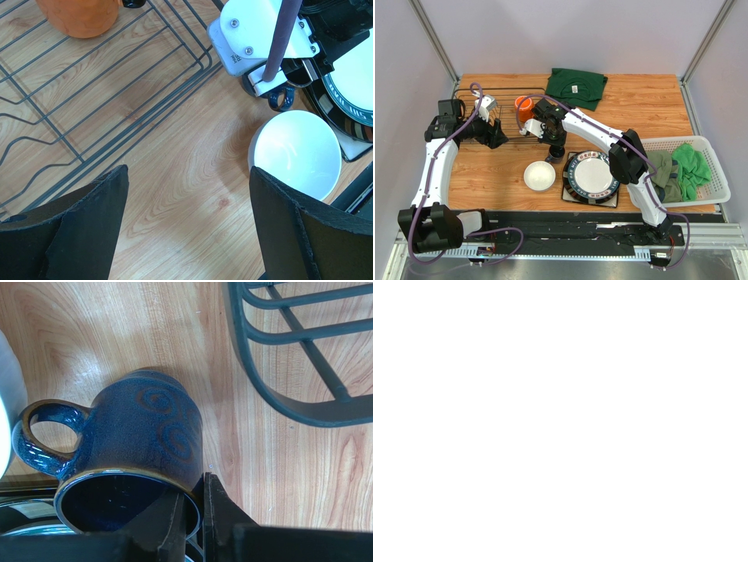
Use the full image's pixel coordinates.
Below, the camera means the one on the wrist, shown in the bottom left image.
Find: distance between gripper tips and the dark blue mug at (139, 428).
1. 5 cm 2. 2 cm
1
